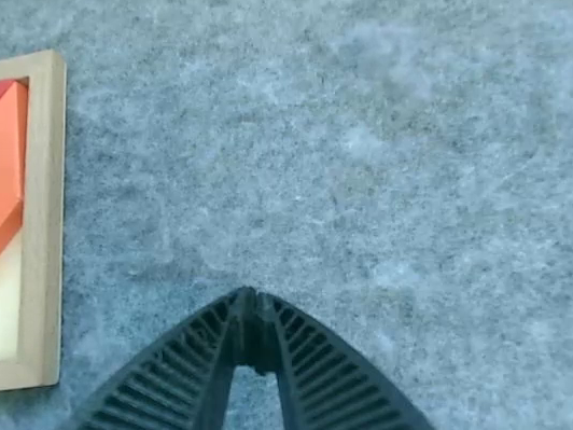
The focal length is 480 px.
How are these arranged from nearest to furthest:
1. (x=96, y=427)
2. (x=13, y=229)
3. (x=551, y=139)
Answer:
(x=96, y=427)
(x=551, y=139)
(x=13, y=229)

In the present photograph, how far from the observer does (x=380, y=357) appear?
0.454ft

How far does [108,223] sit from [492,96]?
0.433ft

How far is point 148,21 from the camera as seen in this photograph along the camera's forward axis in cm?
18.6

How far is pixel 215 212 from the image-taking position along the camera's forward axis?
0.159 meters

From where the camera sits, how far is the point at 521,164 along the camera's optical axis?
0.145 meters

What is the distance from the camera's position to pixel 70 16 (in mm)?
194

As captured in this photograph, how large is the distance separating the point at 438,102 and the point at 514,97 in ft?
0.073

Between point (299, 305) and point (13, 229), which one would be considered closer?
point (299, 305)

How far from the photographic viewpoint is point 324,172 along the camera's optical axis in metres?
0.156

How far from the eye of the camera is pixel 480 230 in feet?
0.468

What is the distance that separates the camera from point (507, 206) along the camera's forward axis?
14.3 cm

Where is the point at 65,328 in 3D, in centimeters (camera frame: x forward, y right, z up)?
(15.8, -7.2, -3.7)

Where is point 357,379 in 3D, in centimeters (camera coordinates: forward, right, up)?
(9.4, 1.4, -3.2)

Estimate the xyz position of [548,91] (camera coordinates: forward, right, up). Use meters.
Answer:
(0.149, 0.080, 0.038)

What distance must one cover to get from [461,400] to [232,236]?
0.081 m

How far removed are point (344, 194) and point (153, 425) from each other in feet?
0.298

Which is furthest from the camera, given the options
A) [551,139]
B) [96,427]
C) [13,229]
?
[13,229]

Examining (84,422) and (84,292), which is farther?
(84,292)

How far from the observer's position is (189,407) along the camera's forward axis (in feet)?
0.287

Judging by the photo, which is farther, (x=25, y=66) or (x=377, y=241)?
(x=25, y=66)

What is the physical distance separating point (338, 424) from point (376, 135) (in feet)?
0.318

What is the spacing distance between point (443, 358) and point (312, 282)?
0.138 feet
